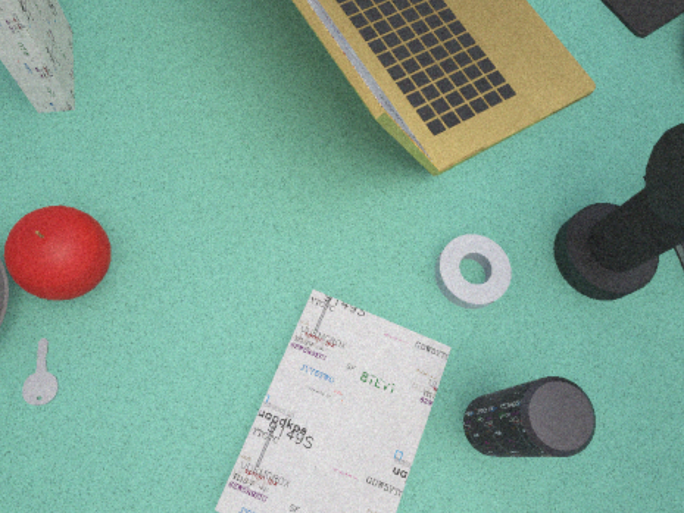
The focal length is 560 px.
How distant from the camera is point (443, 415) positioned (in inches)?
19.47

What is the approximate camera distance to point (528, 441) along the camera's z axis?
371 millimetres

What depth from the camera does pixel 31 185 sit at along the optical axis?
52.7 cm

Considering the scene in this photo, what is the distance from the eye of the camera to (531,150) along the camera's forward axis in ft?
1.962

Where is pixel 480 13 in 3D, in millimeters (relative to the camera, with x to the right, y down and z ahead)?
(158, -276, 639)

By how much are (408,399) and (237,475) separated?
0.512 feet

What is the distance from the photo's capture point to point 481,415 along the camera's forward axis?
446 mm

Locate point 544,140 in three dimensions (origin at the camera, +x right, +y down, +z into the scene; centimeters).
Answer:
(22.1, -12.6, 60.4)

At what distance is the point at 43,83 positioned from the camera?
514 mm

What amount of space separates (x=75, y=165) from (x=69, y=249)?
0.440ft

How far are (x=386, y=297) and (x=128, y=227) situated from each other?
250 mm

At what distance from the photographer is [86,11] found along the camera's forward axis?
599 mm

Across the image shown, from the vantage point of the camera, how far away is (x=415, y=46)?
612 mm

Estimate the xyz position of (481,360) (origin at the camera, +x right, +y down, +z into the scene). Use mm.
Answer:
(130, 97, 515)

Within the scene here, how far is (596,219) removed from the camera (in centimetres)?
53.7

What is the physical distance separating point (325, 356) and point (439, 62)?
344 mm
